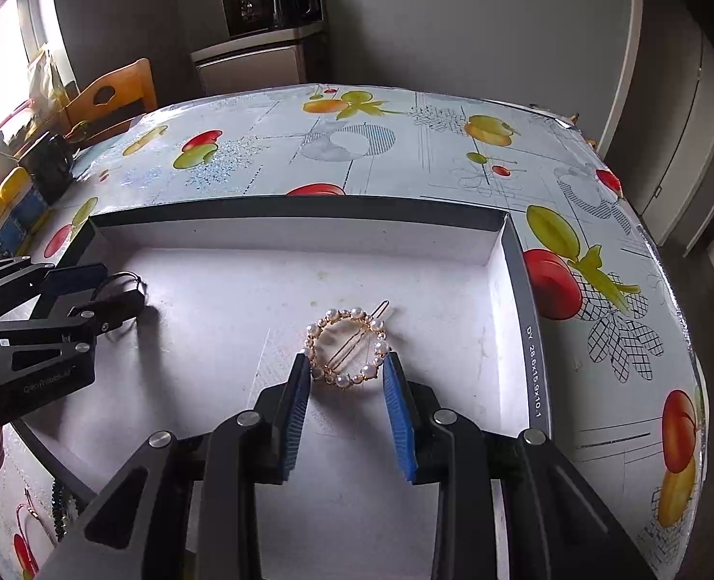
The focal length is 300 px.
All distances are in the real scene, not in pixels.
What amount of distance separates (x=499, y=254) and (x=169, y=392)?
187 millimetres

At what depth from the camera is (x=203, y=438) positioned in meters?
0.067

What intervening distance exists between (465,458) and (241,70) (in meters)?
1.071

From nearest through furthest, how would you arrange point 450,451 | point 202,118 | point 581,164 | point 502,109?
point 450,451, point 581,164, point 502,109, point 202,118

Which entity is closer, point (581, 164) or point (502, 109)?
point (581, 164)

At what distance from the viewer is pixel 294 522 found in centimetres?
9.2

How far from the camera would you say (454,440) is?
0.064 metres

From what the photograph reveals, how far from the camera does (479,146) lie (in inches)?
9.90

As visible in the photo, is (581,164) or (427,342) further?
(581,164)

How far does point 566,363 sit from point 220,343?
18.6cm

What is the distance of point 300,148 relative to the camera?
25.4cm

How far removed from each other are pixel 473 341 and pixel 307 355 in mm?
81

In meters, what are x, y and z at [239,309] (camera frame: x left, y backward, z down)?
(0.064, -0.152, 0.010)

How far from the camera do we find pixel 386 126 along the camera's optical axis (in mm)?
274

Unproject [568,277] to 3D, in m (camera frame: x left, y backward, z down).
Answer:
(-0.141, -0.160, -0.009)

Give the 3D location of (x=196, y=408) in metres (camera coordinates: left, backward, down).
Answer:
(0.078, -0.121, 0.058)

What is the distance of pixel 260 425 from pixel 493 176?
0.247 meters

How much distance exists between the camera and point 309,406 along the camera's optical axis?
0.122 metres

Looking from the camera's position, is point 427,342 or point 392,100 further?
point 392,100

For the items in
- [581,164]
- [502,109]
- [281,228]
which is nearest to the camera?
[281,228]

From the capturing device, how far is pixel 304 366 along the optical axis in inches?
4.40

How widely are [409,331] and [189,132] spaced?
387mm

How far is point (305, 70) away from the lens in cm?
75.2
